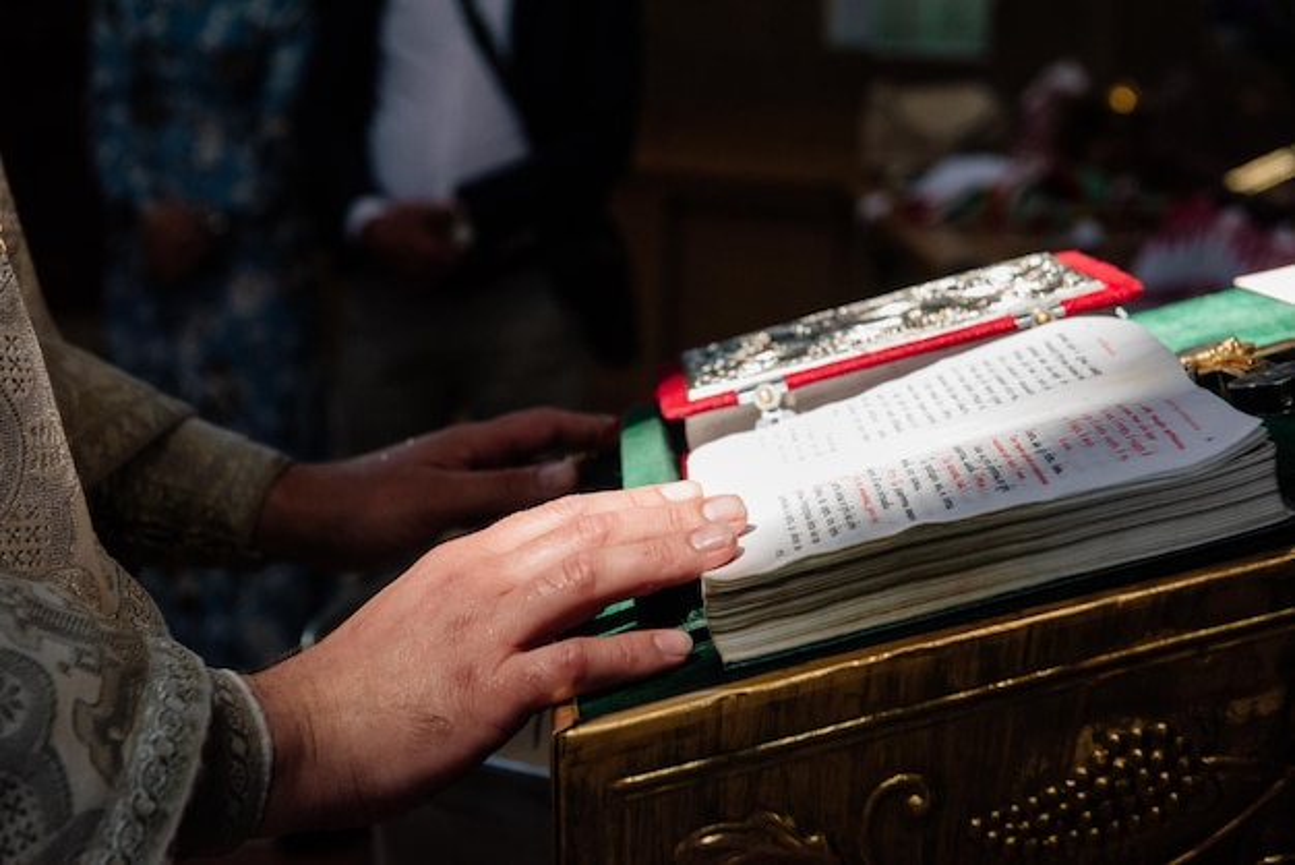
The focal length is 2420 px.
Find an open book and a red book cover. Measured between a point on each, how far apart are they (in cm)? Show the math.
Open book: pixel (977, 483), depth ≈ 90.4 cm
Red book cover: pixel (892, 330), depth ≈ 111.0 cm
Offset in the image plane ≈ 6.7 cm
Depth offset = 111.0 − 90.4 = 20.6 cm
Total distance = √(offset in the image plane² + depth offset²) = √(6.7² + 20.6²) = 21.7 cm
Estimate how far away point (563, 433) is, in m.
1.22
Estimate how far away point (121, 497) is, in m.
1.19
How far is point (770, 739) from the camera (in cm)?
86.9
